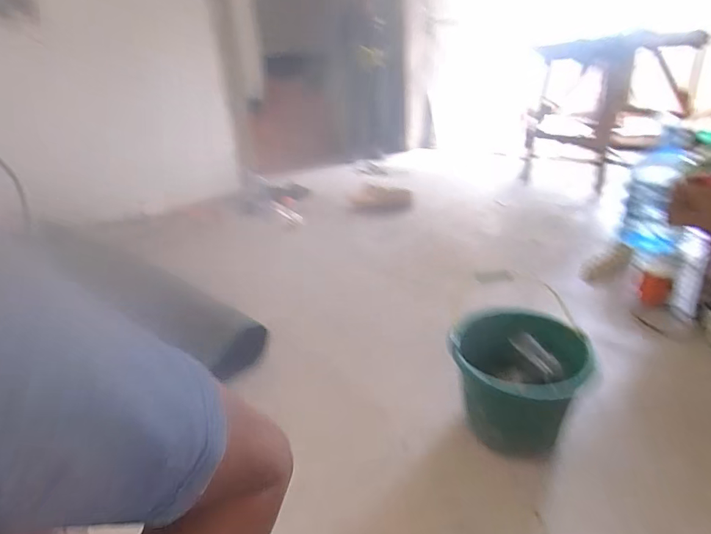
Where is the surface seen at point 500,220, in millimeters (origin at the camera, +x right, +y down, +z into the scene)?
(790, -250, 2325)

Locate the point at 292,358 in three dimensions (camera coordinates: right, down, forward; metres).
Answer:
(-0.201, 0.294, 1.368)

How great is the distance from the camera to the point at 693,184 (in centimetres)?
126.2

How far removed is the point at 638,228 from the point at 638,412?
103.4 cm

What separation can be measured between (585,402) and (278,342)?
3.010 ft

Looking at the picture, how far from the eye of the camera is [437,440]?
0.98 m

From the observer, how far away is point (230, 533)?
25.9 centimetres

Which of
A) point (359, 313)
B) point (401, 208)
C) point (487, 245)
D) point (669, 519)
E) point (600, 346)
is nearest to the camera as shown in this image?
point (669, 519)

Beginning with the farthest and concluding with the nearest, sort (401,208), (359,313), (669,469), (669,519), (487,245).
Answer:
(401,208) > (487,245) > (359,313) > (669,469) > (669,519)

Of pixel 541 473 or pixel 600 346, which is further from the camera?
pixel 600 346

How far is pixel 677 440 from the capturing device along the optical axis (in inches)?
38.44

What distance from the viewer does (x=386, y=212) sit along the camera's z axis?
262.5 centimetres

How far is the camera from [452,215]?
2.44m

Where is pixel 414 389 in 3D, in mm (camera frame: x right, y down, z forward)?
(154, 318, 1111)

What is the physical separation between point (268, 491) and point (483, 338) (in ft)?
2.84

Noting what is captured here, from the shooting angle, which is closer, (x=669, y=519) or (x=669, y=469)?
(x=669, y=519)

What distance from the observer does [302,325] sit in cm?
153.2

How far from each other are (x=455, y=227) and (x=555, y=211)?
21.14 inches

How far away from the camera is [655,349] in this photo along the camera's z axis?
119.3 cm

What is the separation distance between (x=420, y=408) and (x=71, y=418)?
39.40 inches

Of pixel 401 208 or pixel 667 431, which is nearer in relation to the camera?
pixel 667 431

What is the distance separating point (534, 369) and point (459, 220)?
4.848ft

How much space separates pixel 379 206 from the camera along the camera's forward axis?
2.70 meters
